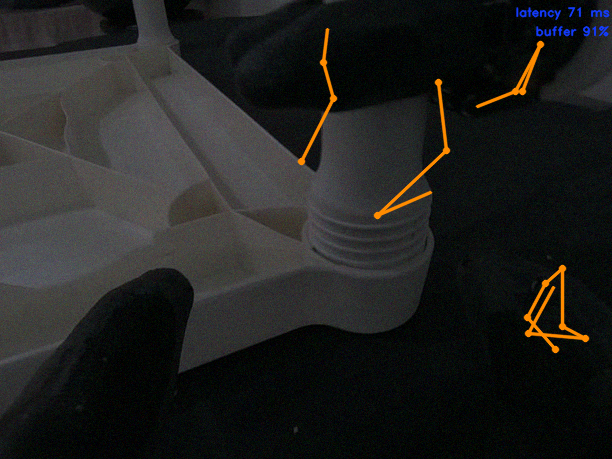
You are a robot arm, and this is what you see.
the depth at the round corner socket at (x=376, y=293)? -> 7.1 inches.
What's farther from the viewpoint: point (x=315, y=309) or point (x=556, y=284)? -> Point (x=315, y=309).
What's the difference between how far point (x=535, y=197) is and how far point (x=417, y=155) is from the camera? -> 5.2 inches.
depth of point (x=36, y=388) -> 2.4 inches.
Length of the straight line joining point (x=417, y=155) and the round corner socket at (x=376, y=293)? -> 2.3 inches.
